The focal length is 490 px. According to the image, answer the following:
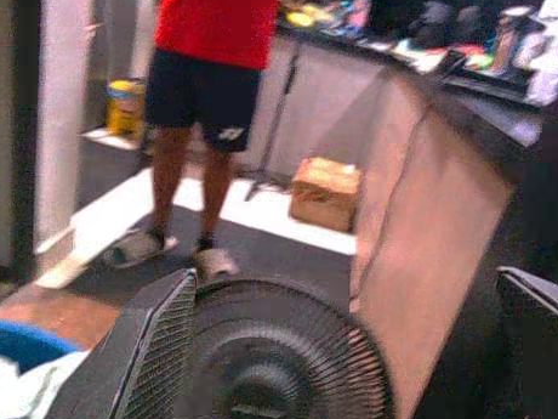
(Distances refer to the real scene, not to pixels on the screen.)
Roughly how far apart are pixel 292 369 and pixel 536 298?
518mm

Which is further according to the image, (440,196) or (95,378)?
(440,196)

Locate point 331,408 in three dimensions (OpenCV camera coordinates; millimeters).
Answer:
(63, 236, 577)

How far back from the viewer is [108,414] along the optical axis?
68mm

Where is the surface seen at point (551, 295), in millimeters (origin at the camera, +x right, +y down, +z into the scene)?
(51, 16, 90)

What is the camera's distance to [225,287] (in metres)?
0.57

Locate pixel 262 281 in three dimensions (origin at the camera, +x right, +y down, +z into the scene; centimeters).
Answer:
(-1.8, 8.3, 56.5)

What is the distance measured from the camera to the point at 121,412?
0.07 metres

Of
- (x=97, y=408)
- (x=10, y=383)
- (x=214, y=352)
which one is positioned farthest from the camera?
(x=214, y=352)

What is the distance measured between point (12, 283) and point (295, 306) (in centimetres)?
105.7

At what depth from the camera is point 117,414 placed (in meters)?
0.07

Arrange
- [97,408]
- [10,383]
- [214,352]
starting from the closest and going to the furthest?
[97,408]
[10,383]
[214,352]

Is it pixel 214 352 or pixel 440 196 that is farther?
pixel 440 196

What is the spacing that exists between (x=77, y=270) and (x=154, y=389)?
1487 millimetres

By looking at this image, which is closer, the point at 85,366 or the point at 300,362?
the point at 85,366

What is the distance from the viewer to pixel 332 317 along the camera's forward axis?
0.56m

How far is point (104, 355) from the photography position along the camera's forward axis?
0.08m

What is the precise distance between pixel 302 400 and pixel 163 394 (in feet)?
1.74

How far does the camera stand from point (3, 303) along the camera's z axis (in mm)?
1258

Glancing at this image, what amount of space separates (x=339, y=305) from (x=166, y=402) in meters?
0.48

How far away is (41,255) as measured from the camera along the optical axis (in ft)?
4.48

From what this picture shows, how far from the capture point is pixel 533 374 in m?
0.09
